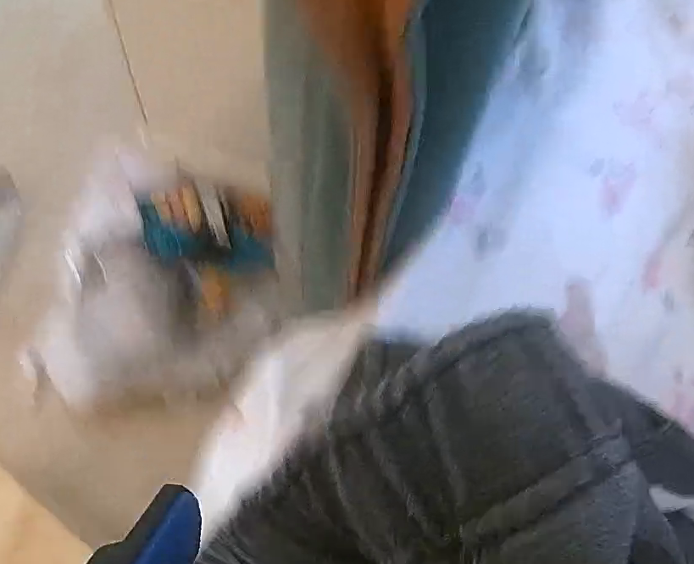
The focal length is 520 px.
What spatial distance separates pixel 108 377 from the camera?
0.606 meters

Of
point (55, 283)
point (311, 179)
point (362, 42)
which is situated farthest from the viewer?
point (55, 283)

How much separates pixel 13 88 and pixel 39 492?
35.26 inches

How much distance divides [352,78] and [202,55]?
42.2 centimetres

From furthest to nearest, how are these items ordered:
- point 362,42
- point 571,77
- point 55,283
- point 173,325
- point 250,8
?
point 55,283, point 173,325, point 250,8, point 571,77, point 362,42

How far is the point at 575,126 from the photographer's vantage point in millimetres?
266

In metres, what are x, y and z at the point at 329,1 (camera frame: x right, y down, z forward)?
(-0.005, -0.070, 0.116)

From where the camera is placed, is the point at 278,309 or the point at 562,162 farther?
the point at 278,309

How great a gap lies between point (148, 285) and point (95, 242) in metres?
0.115

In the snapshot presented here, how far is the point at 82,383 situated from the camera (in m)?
0.612

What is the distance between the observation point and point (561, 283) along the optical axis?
230 millimetres

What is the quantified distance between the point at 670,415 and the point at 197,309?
1.812 feet

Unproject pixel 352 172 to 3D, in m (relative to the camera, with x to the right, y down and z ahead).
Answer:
(0.002, -0.037, 0.175)

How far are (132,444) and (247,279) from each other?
0.271m

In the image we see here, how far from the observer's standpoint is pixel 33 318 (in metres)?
0.707

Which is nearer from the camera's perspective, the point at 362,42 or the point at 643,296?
the point at 362,42

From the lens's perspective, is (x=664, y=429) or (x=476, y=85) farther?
(x=664, y=429)

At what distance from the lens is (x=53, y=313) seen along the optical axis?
708 mm

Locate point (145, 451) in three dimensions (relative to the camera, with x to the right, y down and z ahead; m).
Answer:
(-0.271, 0.217, 0.630)

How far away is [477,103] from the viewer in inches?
6.79

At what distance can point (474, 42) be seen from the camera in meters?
0.136

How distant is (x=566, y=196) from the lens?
0.805ft

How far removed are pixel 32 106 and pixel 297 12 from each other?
1088mm
